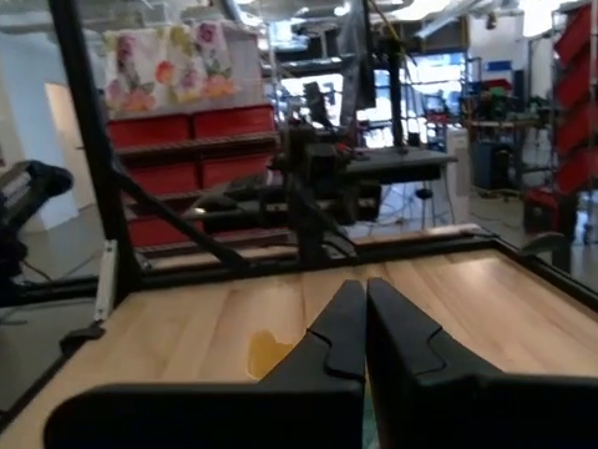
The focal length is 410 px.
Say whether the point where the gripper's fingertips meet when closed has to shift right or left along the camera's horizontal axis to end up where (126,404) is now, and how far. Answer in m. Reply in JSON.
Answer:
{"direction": "left", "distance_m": 0.031}

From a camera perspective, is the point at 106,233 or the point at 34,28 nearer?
the point at 106,233

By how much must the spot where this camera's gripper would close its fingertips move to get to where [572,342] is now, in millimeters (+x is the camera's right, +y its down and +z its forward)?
(310, 121, 361)

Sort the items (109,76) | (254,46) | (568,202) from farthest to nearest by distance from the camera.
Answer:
1. (568,202)
2. (254,46)
3. (109,76)

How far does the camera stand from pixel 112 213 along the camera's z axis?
74.9cm

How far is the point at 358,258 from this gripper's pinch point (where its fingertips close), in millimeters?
689

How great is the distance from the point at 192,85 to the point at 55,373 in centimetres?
211.7

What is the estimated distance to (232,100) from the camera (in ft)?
8.188

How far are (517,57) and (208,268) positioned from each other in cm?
521.5

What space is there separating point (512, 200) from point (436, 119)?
1327mm

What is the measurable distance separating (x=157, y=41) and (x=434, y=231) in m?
2.061

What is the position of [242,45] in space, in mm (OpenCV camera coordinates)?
(-341, -1083, 2499)

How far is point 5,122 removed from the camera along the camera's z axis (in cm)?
374.0

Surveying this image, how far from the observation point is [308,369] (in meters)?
0.062

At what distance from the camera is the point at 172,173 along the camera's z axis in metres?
2.595

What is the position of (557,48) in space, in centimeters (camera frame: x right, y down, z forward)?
(199.2, -135.8, 305.5)

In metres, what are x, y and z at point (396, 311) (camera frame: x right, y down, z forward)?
(0.020, 0.018, 0.085)

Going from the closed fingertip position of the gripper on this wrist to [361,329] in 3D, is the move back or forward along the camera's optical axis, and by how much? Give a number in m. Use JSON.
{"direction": "back", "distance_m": 0.031}

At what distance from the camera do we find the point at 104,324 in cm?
66.6

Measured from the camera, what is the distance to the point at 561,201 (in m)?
2.868

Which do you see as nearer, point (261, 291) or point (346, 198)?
point (346, 198)

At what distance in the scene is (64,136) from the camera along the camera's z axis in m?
4.372

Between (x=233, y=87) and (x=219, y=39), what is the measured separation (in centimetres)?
27.7

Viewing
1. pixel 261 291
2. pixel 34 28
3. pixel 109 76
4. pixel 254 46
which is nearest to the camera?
pixel 261 291

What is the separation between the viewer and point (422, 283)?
67.7 cm

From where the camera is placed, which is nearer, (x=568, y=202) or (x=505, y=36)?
(x=568, y=202)

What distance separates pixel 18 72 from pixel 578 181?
4.933m
